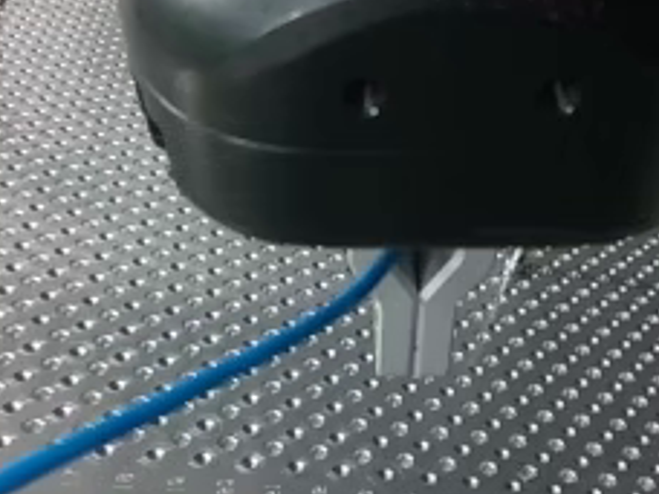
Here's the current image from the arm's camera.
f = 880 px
nearer item, the surface at [466, 327] vs the surface at [634, 267]: the surface at [466, 327]
depth difference (the surface at [1, 33] farther than the surface at [510, 431]): 27.0 cm
farther from viewpoint the surface at [654, 255] vs the surface at [157, 365]: the surface at [654, 255]
the surface at [654, 414] depth (from camera): 45.6 cm
3D distance between the surface at [634, 267] and the surface at [654, 414]: 15.6 cm
